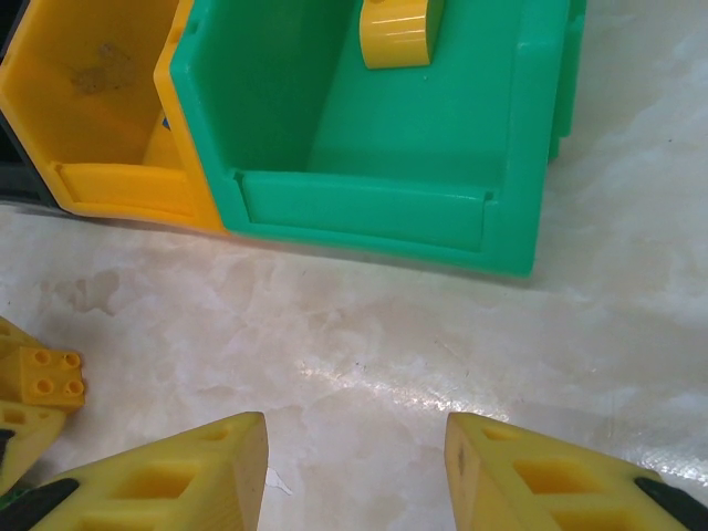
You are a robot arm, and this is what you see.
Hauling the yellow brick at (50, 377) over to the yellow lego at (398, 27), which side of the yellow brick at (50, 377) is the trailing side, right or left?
left

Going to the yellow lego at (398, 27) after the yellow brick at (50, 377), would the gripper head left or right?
right

